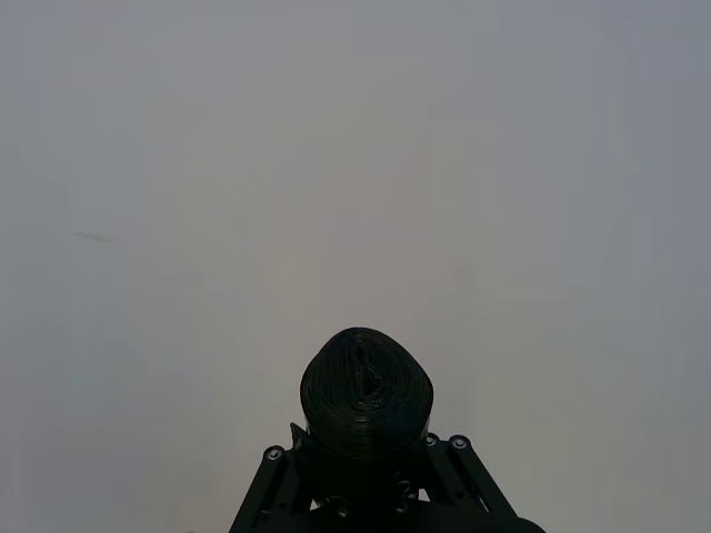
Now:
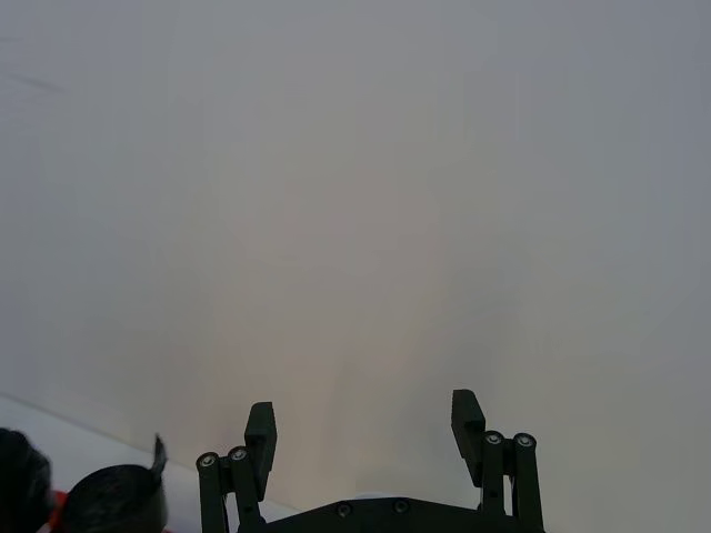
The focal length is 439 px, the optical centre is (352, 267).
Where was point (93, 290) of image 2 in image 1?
[116, 408]
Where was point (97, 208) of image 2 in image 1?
[129, 332]
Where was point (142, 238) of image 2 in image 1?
[170, 355]
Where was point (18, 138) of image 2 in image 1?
[62, 279]
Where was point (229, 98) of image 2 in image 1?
[253, 239]
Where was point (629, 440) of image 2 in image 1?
[599, 486]
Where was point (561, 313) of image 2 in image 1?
[526, 383]
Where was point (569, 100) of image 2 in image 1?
[504, 230]
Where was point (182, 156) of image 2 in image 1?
[212, 284]
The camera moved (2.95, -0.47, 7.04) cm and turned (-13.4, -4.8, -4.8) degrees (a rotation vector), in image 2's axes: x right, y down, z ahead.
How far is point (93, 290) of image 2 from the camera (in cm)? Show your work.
Match in image 1: (116, 408)
Lens distortion: small
With the camera's turn undone = (116, 408) rotated by (13.4, 4.8, 4.8) degrees = (164, 281)
Disparity in x = 164 - 93 = 71 px
Pixels from centre = 164 - 352 = -188 px
Depth = (focal length * move right - pixels from centre * move ahead) / disparity = (439 * 2.95 - (-188) * 7.04) / 71 = (1295.05 - (-1323.52)) / 71 = 2618.57 / 71 = 36.9 cm
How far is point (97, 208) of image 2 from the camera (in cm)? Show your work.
Match in image 1: (129, 332)
Lens distortion: small
With the camera's turn undone = (129, 332) rotated by (13.4, 4.8, 4.8) degrees = (174, 212)
Disparity in x = 174 - 97 = 77 px
Pixels from centre = 174 - 352 = -178 px
Depth = (focal length * move right - pixels from centre * move ahead) / disparity = (439 * 2.95 - (-178) * 7.04) / 77 = (1295.05 - (-1253.12)) / 77 = 2548.17 / 77 = 33.1 cm
